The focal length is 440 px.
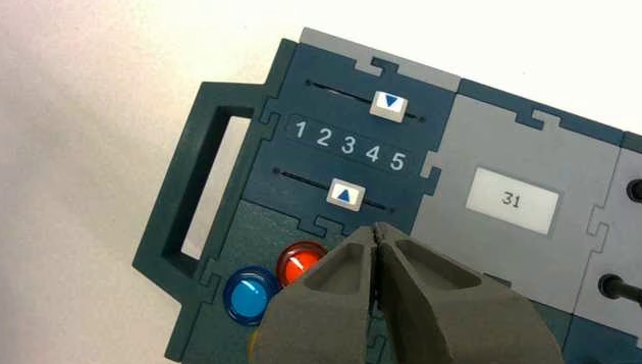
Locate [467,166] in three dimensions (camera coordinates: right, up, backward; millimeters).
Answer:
(84, 9, -243)

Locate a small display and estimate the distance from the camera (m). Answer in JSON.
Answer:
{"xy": [513, 198], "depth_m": 0.239}

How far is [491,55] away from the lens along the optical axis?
1.075ft

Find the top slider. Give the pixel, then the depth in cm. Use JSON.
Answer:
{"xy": [388, 102], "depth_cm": 23.4}

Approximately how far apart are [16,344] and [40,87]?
20.4 cm

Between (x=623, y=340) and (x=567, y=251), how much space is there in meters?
0.055

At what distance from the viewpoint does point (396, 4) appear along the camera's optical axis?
0.338m

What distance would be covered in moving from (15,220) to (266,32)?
0.822 ft

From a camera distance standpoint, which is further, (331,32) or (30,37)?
(30,37)

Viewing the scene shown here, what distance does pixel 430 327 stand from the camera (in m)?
0.080

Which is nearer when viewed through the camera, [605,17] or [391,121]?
[391,121]

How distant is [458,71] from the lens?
1.082ft

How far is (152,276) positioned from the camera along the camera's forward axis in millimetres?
257

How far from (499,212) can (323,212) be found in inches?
3.93

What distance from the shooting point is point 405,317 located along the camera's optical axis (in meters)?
0.104

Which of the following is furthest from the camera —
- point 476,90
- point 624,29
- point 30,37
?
point 30,37

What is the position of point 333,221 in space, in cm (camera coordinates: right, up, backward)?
(0.8, -2.2, -24.8)

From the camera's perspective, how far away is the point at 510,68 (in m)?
0.325

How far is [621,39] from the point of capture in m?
0.317
